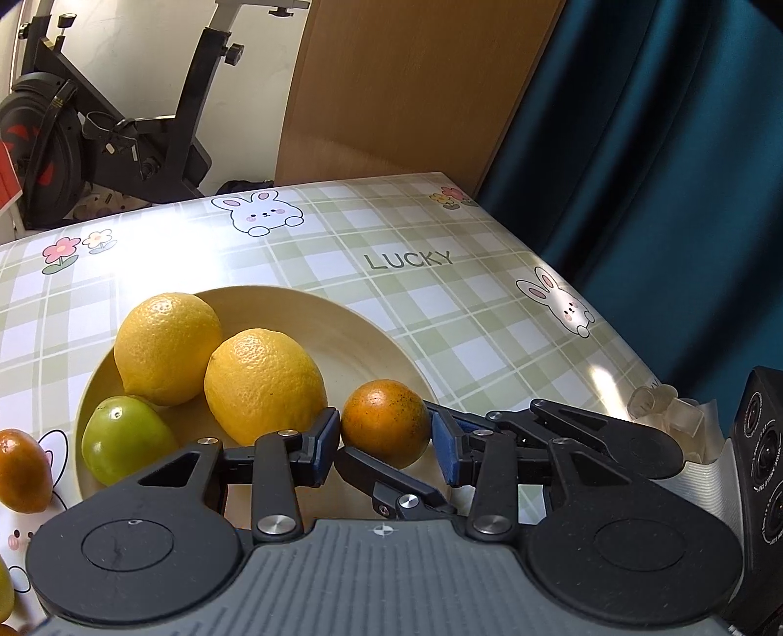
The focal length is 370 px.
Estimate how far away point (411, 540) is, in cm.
5.7
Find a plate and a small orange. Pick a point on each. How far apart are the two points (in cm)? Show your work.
Plate: pixel (352, 352), depth: about 22.2 cm
Small orange: pixel (384, 418), depth: about 14.0 cm
Gap across the image: about 2.9 cm
Depth gap = 22.2 - 14.0 = 8.2 cm
Distance = sqrt(gap across the image^2 + depth gap^2) = sqrt(2.9^2 + 8.2^2) = 8.7 cm
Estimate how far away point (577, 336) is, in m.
0.32
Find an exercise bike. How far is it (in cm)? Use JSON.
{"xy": [153, 153], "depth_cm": 70.3}
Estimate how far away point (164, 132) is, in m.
0.68
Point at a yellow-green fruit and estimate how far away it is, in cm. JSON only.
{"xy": [262, 383], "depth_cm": 14.6}
